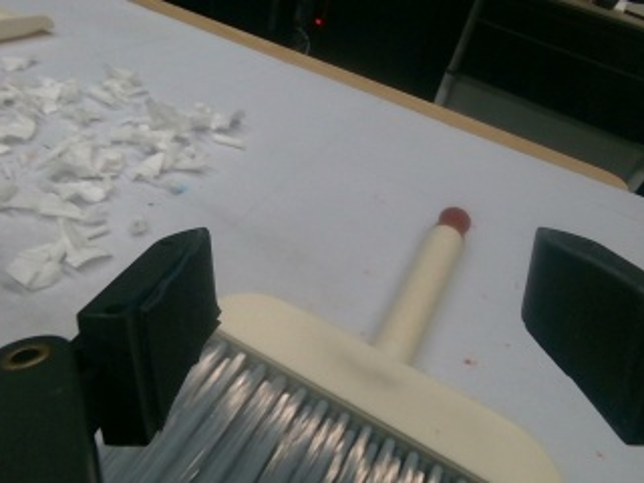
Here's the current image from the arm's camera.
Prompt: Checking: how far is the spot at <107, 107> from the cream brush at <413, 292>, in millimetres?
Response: 273

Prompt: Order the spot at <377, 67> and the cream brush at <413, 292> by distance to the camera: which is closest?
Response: cream brush at <413, 292>

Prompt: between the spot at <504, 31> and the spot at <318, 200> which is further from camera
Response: spot at <504, 31>

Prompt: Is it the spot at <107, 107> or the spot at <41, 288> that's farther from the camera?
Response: spot at <107, 107>

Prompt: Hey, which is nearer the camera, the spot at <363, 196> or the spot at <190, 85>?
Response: spot at <363, 196>

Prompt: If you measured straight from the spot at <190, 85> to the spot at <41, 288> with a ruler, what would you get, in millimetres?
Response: 257

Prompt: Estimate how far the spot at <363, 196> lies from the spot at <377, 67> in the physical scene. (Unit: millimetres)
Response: 1627

